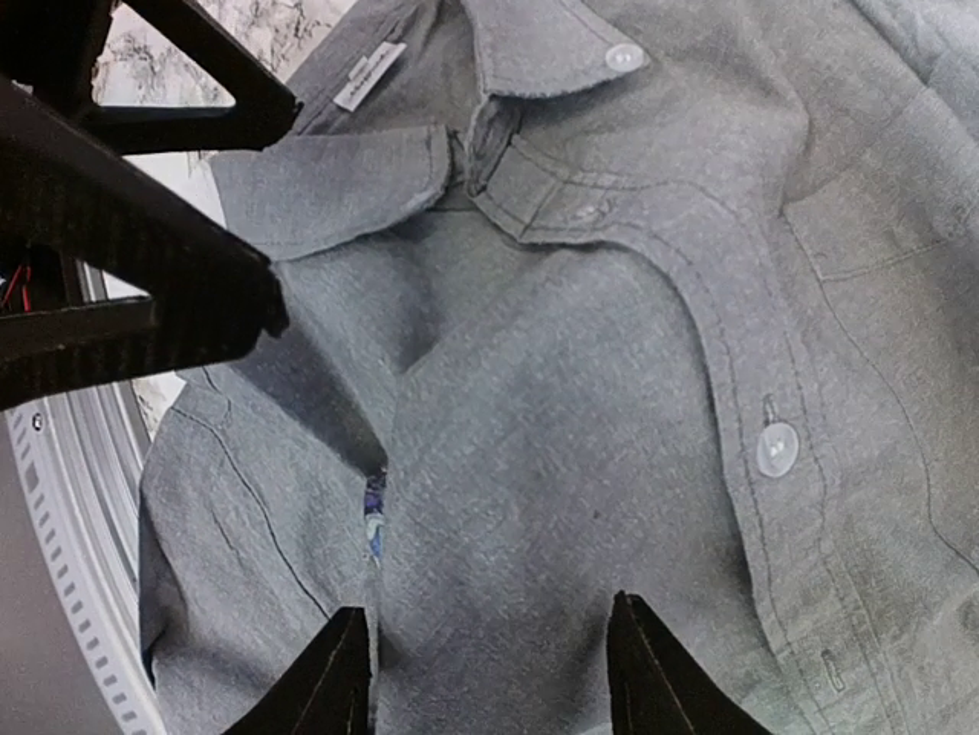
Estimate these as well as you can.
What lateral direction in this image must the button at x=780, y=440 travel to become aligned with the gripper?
left
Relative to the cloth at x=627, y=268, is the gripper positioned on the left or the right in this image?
left
